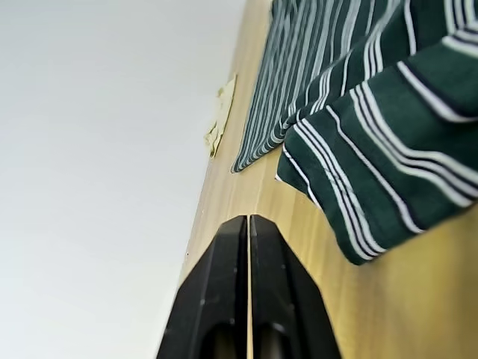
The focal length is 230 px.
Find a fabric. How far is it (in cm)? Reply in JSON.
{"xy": [225, 101], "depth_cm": 56.1}
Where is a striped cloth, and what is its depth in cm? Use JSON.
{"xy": [367, 84], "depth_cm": 11.2}
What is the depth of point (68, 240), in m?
0.55
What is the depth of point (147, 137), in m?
0.64
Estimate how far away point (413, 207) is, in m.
0.09
